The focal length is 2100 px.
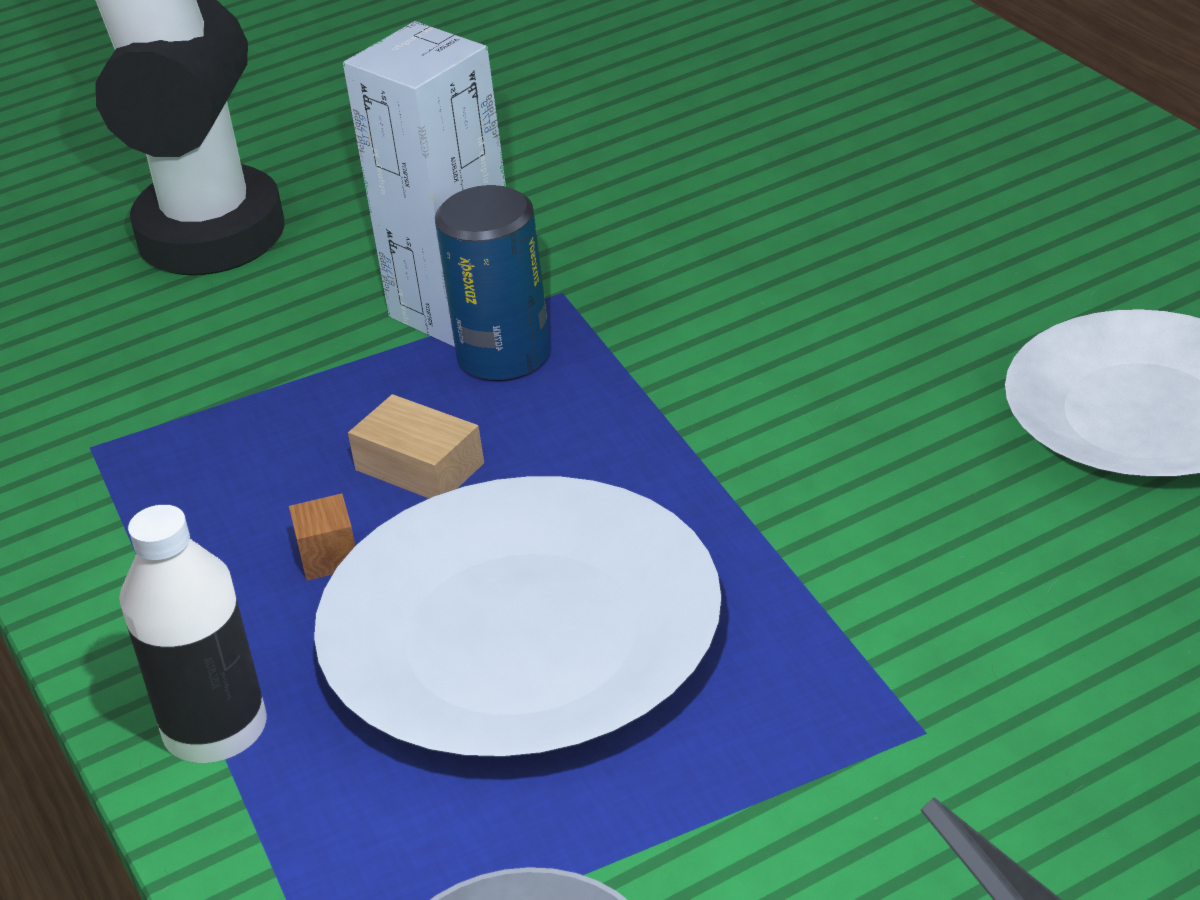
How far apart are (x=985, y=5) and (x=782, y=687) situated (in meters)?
2.236

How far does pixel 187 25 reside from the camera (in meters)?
1.499

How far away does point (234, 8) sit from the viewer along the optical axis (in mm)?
1940

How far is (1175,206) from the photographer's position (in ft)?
5.070

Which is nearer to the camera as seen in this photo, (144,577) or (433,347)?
(144,577)

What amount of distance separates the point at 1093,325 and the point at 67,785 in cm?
117.8

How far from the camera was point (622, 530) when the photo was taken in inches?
50.81

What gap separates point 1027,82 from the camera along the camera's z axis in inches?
67.19

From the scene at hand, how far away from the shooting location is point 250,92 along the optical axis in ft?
5.935

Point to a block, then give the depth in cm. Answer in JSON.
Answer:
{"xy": [416, 447], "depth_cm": 134.6}

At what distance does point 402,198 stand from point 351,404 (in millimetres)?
145

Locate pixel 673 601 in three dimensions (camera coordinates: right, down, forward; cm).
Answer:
(4.3, 8.9, 123.9)

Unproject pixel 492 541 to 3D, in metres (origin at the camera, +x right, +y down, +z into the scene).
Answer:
(-0.067, 0.057, 1.303)

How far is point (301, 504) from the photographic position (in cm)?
130.7

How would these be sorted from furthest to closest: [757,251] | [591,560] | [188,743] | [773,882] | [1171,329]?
[757,251] → [1171,329] → [591,560] → [188,743] → [773,882]

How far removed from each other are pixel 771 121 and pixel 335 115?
14.47 inches

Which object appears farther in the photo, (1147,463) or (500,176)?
(500,176)

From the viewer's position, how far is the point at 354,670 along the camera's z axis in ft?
3.970
